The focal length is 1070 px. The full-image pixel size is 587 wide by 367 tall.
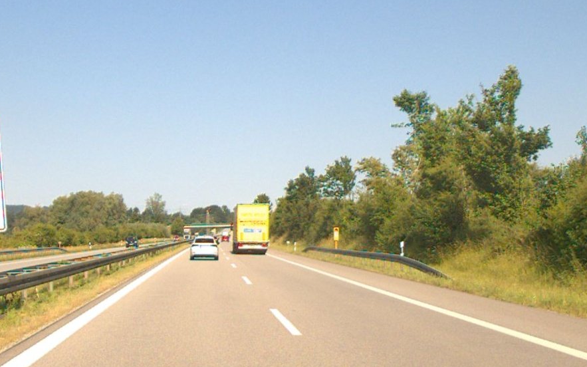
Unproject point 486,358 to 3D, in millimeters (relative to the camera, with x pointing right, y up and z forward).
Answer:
(2410, -2095, 13527)

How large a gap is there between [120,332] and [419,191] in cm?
4631

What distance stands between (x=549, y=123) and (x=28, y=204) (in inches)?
1718

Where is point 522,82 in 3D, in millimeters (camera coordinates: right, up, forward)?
(10378, 4369, 49699)

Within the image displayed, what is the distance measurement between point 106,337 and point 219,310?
604 cm

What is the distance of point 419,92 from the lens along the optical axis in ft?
253

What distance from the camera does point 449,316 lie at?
20.3 m

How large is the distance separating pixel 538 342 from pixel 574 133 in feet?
113

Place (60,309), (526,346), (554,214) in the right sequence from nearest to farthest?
(526,346) → (60,309) → (554,214)

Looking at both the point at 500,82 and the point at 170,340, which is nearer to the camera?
the point at 170,340

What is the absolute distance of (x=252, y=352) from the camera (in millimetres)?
13827

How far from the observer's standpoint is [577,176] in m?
39.7

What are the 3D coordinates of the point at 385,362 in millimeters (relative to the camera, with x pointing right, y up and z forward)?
(1107, -2063, 13042)

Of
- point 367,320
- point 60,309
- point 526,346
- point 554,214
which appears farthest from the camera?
point 554,214

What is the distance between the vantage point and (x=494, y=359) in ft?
44.4

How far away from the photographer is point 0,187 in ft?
60.3

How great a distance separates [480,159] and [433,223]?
8.51 metres

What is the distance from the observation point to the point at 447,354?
14.0m

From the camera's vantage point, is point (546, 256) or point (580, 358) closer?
point (580, 358)

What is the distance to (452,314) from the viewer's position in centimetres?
2139

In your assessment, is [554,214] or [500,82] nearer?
[554,214]

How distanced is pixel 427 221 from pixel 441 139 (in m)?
5.47

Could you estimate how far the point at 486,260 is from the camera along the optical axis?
4621 centimetres
